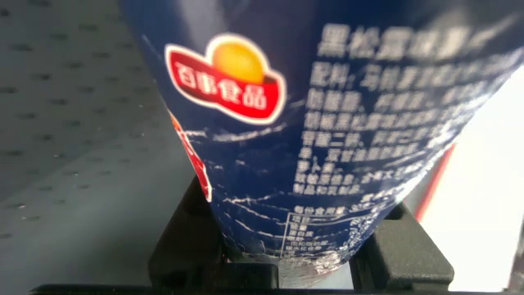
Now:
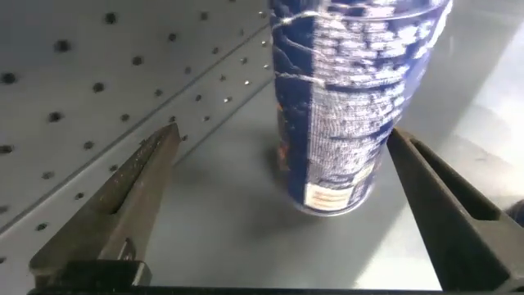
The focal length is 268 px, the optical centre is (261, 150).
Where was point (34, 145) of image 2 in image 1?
[108, 112]
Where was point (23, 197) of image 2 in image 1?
[94, 139]
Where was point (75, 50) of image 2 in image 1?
[138, 71]
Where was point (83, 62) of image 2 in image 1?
[139, 77]
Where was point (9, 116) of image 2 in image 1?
[105, 96]
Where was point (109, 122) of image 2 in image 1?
[140, 109]
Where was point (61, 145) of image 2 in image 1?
[118, 115]
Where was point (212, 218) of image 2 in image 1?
[187, 171]
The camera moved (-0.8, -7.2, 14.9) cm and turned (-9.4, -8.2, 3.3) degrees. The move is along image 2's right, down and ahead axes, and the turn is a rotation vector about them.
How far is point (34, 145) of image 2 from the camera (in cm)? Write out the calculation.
Match in image 1: (108, 112)
Lens distortion: small
Corrected for the turn = (108, 112) rotated by (9.4, 8.2, -3.3) degrees = (148, 78)
Shift in x = 148 - 34 = 114 px
Pixels from centre = 148 - 261 = -113 px
Depth = (focal length * move right - pixels from centre * move ahead) / shift = (268 * (-0.8) - (-113) * 14.9) / 114 = (-214.4 - (-1683.7)) / 114 = 1469.3 / 114 = 12.9 cm
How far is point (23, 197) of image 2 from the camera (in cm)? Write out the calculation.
Match in image 1: (94, 139)
Lens distortion: small
Corrected for the turn = (94, 139) rotated by (9.4, 8.2, -3.3) degrees = (139, 105)
Shift in x = 139 - 23 = 116 px
Pixels from centre = 139 - 261 = -122 px
Depth = (focal length * move right - pixels from centre * move ahead) / shift = (268 * (-0.8) - (-122) * 14.9) / 116 = (-214.4 - (-1817.8)) / 116 = 1603.4 / 116 = 13.8 cm
